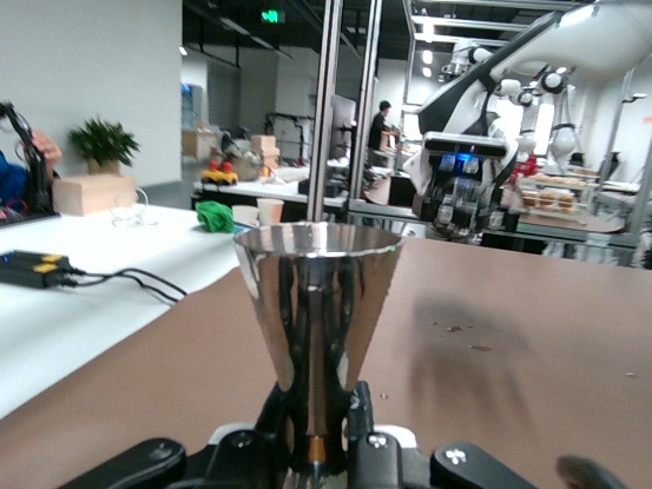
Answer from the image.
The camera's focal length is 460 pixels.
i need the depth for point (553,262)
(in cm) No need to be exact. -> About 122 centimeters.
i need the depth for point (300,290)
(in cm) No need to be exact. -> About 11 centimeters.
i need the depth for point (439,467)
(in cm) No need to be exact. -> About 11 centimeters.
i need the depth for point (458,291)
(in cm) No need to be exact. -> About 90 centimeters.
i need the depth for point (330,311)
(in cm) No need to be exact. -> About 11 centimeters.
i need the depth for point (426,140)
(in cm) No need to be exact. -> About 69 centimeters.
